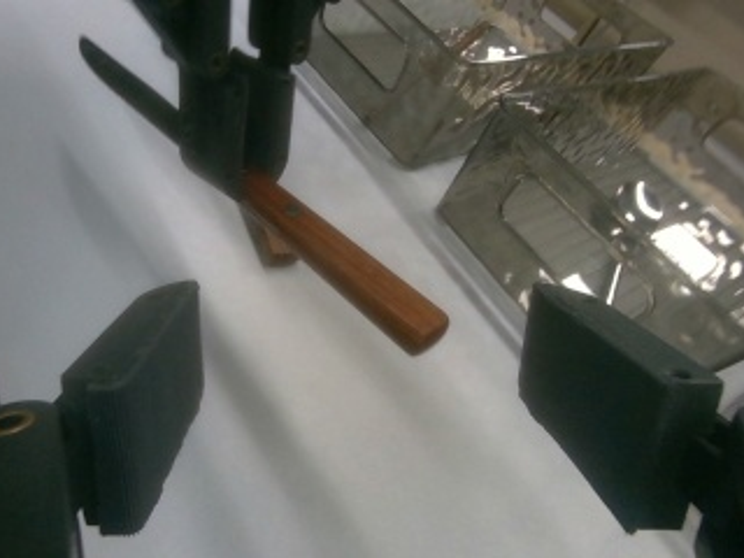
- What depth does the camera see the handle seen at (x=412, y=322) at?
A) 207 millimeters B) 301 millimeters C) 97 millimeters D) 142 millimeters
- D)
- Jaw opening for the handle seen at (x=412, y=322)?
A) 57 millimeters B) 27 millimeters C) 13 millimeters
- C)
